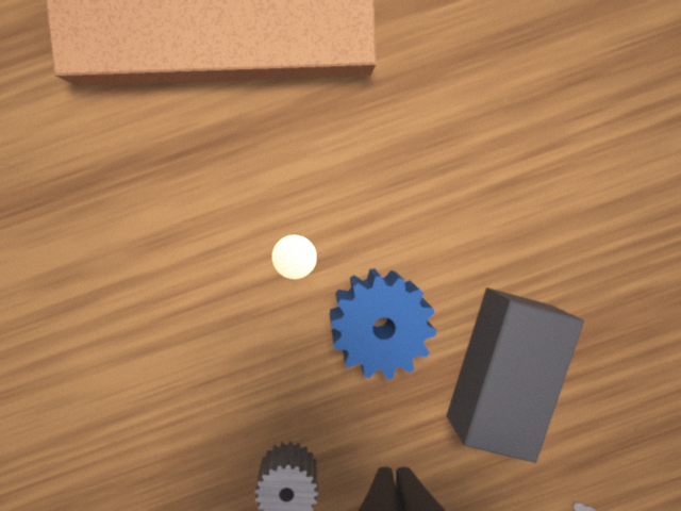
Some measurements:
<question>What's the z-distance of the coin located at <294, 257> from the camera (centimeters)? No need to be exact. Format: JSON</question>
<answer>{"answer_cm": 24}</answer>
<question>I need to know: is the block located at <512, 375> over 50 centimeters from the camera? Format: JSON</question>
<answer>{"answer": false}</answer>
<question>Between the gear located at <387, 336> and the surface at <663, 452>, which is at greater depth? Format: JSON</question>
<answer>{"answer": "surface at <663, 452>"}</answer>
<question>The surface at <166, 144> is less than 10 centimeters from camera, true? Format: JSON</question>
<answer>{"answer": false}</answer>
<question>distance camera the surface at <347, 398>
Measure in centimeters. No need to be exact. Format: JSON</question>
<answer>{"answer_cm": 25}</answer>
<question>What's the spatial distance between the block located at <512, 375> and the gear located at <387, 336> (centimeters)? No need to be exact. Format: JSON</question>
<answer>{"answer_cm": 6}</answer>
